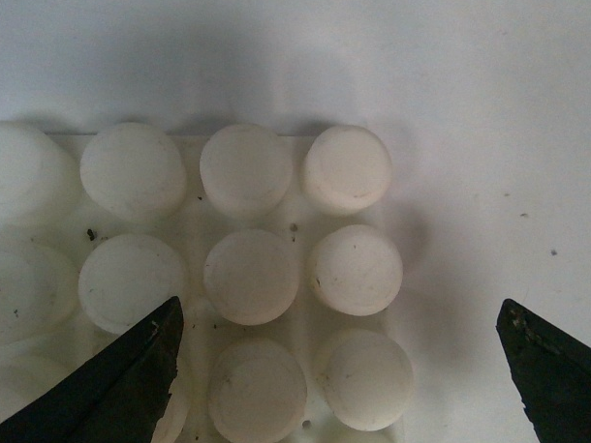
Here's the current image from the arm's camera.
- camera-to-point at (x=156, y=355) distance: 8 cm.
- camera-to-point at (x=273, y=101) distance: 14 cm.
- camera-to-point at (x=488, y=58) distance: 16 cm.
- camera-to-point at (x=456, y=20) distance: 16 cm.
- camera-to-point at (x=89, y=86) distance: 14 cm.
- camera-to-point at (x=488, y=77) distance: 16 cm.
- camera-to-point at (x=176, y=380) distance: 10 cm.
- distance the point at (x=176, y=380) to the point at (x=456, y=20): 17 cm.
